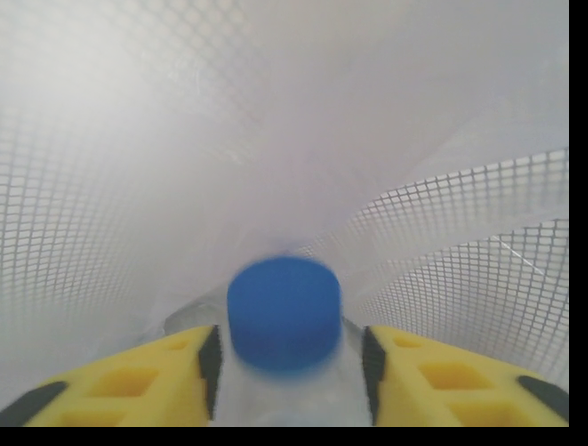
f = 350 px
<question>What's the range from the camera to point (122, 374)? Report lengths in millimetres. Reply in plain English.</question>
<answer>The camera sees point (122, 374) at a depth of 72 mm.</answer>
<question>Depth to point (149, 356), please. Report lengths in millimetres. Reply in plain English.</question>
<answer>Relative to the camera, point (149, 356) sits at a depth of 74 mm.</answer>
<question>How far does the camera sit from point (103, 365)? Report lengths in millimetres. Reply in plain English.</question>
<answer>The distance from the camera to point (103, 365) is 71 mm.</answer>
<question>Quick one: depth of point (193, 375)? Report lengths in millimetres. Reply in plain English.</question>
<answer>From the lens, point (193, 375) is about 78 mm away.</answer>
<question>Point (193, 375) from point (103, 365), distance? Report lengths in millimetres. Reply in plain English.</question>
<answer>A straight line from point (193, 375) to point (103, 365) would be 19 mm long.</answer>
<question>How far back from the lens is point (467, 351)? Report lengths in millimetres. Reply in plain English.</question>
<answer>The distance from the camera to point (467, 351) is 73 mm.</answer>
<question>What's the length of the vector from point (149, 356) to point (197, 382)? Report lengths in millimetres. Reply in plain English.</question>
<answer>A string stretched from point (149, 356) to point (197, 382) would measure 15 mm.</answer>
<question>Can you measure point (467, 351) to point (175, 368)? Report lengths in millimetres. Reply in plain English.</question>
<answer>From point (467, 351) to point (175, 368) it is 60 mm.</answer>
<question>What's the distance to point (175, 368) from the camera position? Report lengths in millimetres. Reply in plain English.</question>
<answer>From where the picture was taken, point (175, 368) is about 69 mm away.</answer>
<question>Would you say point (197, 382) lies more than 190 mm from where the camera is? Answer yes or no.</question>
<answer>No</answer>
